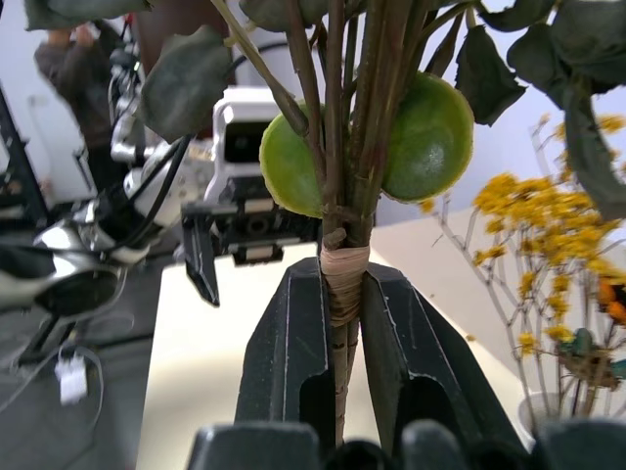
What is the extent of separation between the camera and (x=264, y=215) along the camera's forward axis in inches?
10.02

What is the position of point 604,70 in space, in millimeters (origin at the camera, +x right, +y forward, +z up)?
(59, 76, 32)

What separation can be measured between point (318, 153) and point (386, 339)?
3.9 cm

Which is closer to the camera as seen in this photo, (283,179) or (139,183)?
(283,179)

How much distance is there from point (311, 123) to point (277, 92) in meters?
0.011

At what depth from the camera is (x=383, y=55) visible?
0.069m

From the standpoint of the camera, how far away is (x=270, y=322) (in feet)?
0.235

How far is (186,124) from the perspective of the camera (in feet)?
0.305

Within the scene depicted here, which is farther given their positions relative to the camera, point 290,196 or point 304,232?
point 304,232

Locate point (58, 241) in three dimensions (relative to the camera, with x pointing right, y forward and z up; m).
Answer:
(-0.221, 0.339, -0.007)

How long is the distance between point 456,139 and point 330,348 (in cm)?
5.1

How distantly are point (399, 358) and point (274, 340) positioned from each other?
0.82 inches

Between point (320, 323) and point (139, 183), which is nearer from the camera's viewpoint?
point (320, 323)

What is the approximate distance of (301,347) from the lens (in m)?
0.063

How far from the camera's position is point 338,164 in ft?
0.261

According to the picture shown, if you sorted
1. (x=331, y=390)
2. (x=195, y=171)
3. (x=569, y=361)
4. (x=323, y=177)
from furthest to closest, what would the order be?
(x=195, y=171) > (x=569, y=361) > (x=323, y=177) > (x=331, y=390)

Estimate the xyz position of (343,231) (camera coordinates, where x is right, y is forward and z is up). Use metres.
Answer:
(0.008, 0.085, 0.001)

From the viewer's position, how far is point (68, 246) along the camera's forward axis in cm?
33.7

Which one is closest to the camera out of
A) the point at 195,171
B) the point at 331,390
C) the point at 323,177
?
the point at 331,390

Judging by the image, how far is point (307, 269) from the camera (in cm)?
9.0

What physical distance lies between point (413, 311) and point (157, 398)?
43.8cm

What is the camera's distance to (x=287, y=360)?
0.061 metres

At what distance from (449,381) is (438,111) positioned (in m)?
0.053
